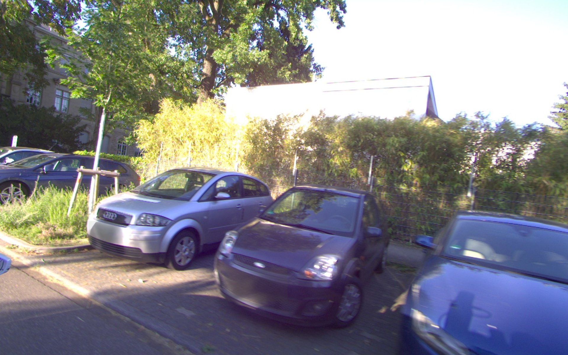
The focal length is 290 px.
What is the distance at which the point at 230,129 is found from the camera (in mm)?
11276

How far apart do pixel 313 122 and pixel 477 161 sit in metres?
4.83

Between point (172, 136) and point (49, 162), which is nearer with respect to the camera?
point (49, 162)

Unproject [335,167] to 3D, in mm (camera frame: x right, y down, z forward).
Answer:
(1604, -559, 9357)

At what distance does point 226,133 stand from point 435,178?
286 inches

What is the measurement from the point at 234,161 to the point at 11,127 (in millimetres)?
30425

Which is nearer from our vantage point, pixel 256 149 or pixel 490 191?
pixel 490 191

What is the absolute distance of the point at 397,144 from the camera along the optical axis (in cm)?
769

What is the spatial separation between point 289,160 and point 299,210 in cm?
584

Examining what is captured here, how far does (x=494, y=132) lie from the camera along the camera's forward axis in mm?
7018

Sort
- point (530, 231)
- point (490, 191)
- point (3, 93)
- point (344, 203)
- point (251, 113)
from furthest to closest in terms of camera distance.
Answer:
point (3, 93)
point (251, 113)
point (490, 191)
point (344, 203)
point (530, 231)

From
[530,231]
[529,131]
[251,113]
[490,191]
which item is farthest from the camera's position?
[251,113]

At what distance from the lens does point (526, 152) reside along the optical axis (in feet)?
24.1

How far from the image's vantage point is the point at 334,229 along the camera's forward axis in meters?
3.79

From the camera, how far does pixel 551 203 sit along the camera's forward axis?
691 centimetres

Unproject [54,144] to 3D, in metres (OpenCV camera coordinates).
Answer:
(-27.26, -4.61, 34.45)

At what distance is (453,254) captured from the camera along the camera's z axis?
2998 millimetres

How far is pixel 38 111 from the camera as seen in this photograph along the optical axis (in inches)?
1308

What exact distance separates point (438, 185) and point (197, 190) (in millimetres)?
6222

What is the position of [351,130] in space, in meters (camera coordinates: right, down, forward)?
(1.93, -1.54, 8.58)

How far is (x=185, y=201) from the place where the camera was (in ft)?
14.8

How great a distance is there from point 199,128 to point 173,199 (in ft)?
24.3

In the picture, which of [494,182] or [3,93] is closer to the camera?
[494,182]
